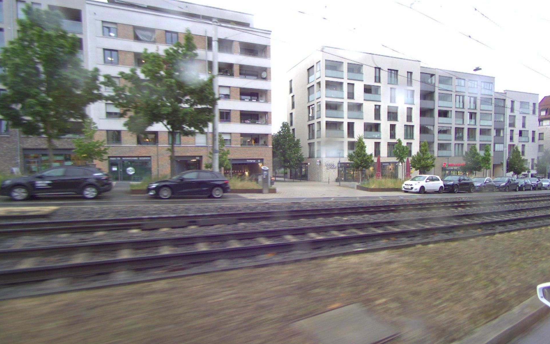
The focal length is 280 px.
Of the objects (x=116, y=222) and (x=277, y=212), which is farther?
(x=277, y=212)

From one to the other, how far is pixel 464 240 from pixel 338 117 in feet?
128

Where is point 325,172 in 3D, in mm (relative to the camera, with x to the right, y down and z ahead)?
(7633, 125, 42428)

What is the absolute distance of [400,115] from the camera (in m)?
47.5

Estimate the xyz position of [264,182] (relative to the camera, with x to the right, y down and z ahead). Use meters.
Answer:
(-0.66, 0.67, 18.80)

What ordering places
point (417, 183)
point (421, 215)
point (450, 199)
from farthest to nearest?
point (417, 183) > point (450, 199) > point (421, 215)

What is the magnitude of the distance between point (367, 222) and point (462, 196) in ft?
46.3

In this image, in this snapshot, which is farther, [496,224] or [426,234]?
[496,224]

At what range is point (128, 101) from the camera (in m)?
16.0

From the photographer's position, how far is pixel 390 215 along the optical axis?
9312 millimetres

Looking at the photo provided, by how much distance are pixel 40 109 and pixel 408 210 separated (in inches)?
690

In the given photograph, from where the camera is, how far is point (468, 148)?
44407 mm

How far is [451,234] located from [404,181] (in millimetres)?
19450

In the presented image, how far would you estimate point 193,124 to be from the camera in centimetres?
1713

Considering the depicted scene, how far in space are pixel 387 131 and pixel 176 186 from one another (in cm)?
4058

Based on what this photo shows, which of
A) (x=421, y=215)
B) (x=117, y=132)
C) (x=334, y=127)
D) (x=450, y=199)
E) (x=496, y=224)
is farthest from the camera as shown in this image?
(x=334, y=127)

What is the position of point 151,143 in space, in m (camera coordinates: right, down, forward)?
(-14.64, -3.19, 33.71)

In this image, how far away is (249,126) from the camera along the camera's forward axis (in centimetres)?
3785

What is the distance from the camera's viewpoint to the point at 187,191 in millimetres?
14761

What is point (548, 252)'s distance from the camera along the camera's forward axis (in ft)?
16.5

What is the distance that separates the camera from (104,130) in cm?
3177

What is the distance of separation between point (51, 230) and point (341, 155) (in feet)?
132

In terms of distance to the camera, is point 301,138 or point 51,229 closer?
point 51,229
